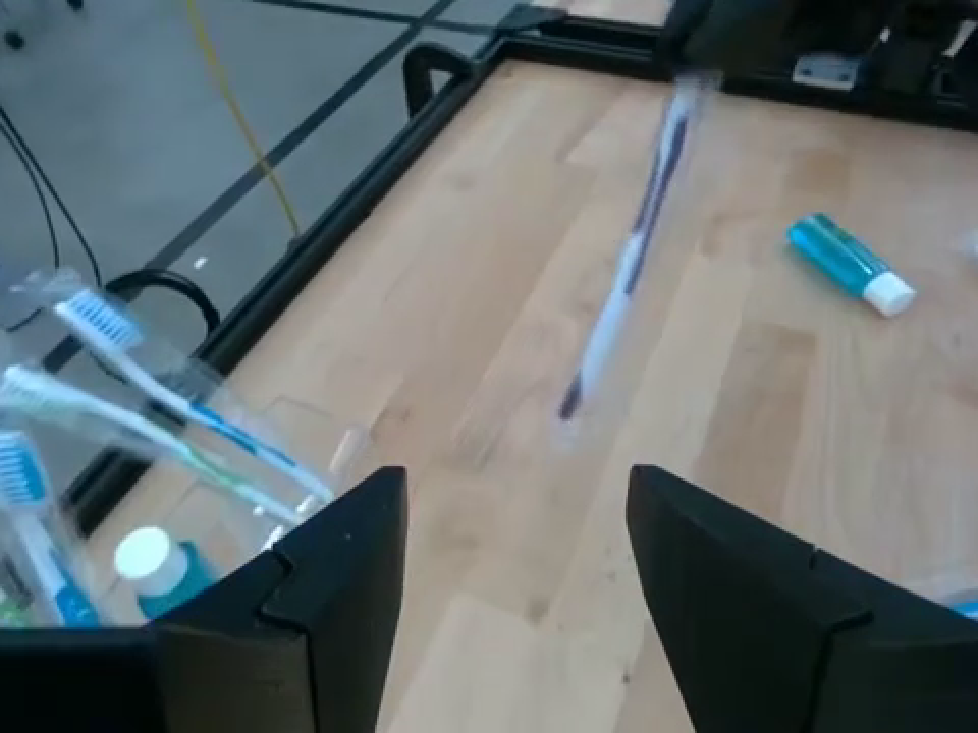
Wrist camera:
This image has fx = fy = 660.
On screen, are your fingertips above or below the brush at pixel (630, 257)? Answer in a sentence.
In the image, the fingertips are below the brush at pixel (630, 257).
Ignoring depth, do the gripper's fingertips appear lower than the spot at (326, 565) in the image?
No.
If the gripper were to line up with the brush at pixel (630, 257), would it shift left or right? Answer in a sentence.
In the photo, the brush at pixel (630, 257) is found to the right of the gripper.
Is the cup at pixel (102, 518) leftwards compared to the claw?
Yes
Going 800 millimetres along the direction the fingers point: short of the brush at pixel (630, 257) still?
No
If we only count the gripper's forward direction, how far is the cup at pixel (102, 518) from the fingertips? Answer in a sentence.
Counting only the direction the gripper points, the cup at pixel (102, 518) is ahead of the jaw tips by 23.2 centimetres.
